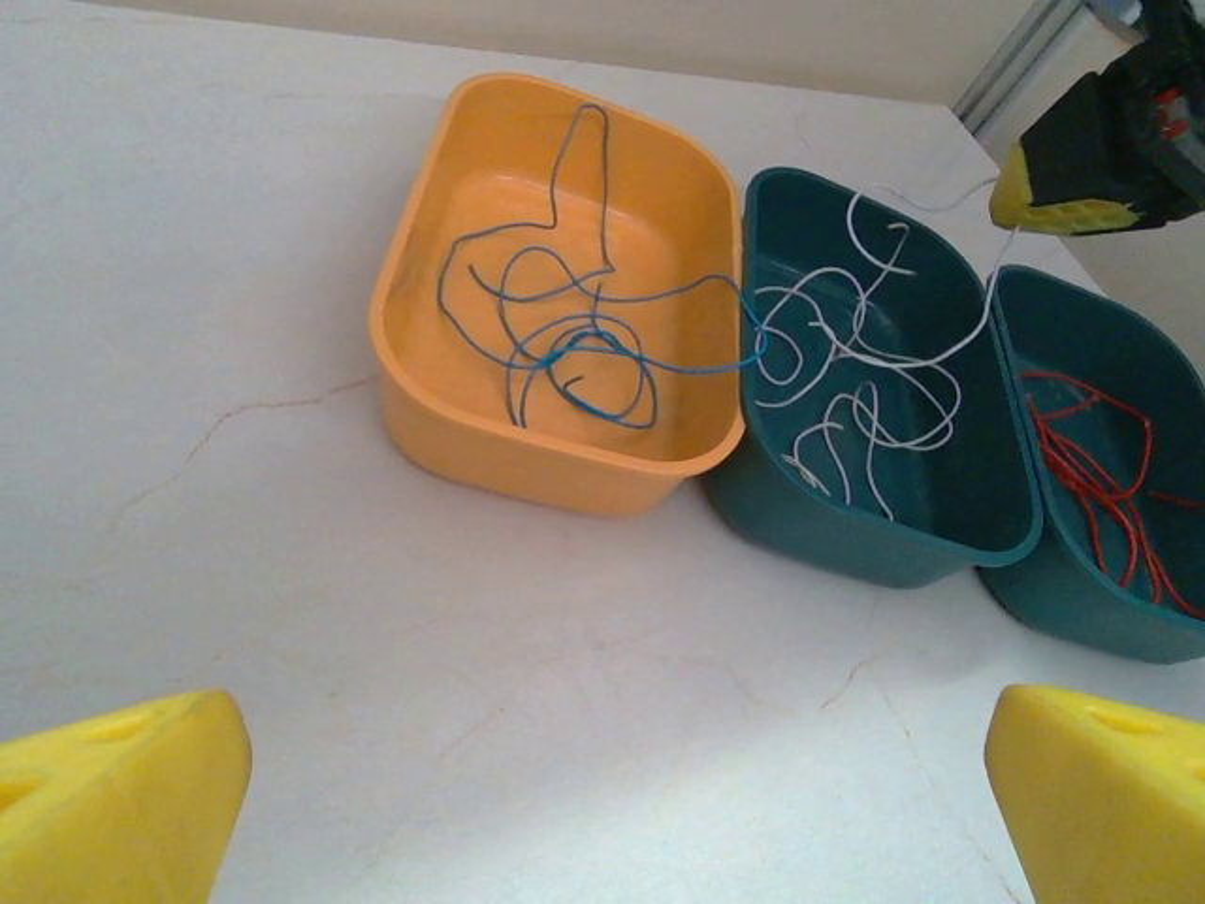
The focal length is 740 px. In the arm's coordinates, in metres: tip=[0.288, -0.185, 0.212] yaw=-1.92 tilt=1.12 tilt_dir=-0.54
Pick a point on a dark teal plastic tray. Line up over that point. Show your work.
Dark teal plastic tray: pixel (964, 498)
Going straight down, the gripper lands at: (411, 892)
Error right in the picture ≈ 0.261 m
Error up in the picture ≈ 0.186 m
Picture right, in the arm's axes = (cos(yaw), sin(yaw)) = (cos(-1.92), sin(-1.92)) = (-0.342, -0.940)
Picture up, in the arm's axes = (-sin(yaw), cos(yaw)) = (0.940, -0.342)
Move = error right × picture right + error up × picture up = 0.261 × (-0.342, -0.940) + 0.186 × (0.940, -0.342) = (0.086, -0.309) m
Target = tip + move = (0.288, -0.185) + (0.086, -0.309) = (0.374, -0.494) m
Length of the move = √(0.086² + (-0.309)²) = 0.321 m
Lined up to begin with (within 0.02 m)? 0.321 ≥ 0.02, so no
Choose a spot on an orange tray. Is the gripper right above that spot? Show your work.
Orange tray: pixel (486, 168)
Going straight down, the gripper lands at: (411, 892)
Error right in the picture ≈ -0.013 m, after correcting for the viewing angle (in raw pixels, the point is right of the landing spot)
Error up in the picture ≈ 0.362 m
Picture right, in the arm's axes = (cos(yaw), sin(yaw)) = (cos(-1.92), sin(-1.92)) = (-0.342, -0.940)
Picture up, in the arm's axes = (-sin(yaw), cos(yaw)) = (0.940, -0.342)
Move = error right × picture right + error up × picture up = -0.013 × (-0.342, -0.940) + 0.362 × (0.940, -0.342) = (0.345, -0.112) m
Target = tip + move = (0.288, -0.185) + (0.345, -0.112) = (0.633, -0.297) m
Length of the move = √(0.345² + (-0.112)²) = 0.363 m
Lined up (within 0.02 m)? 0.363 ≥ 0.02, so no
